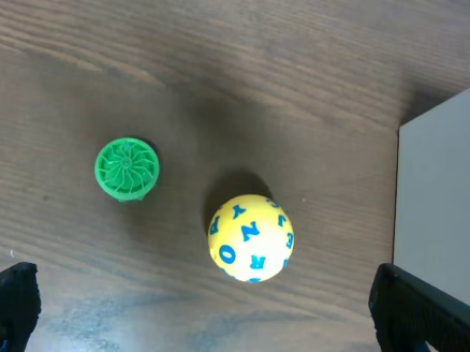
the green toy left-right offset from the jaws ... left: 59 mm
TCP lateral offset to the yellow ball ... right: 36 mm
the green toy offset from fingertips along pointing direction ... 183 mm
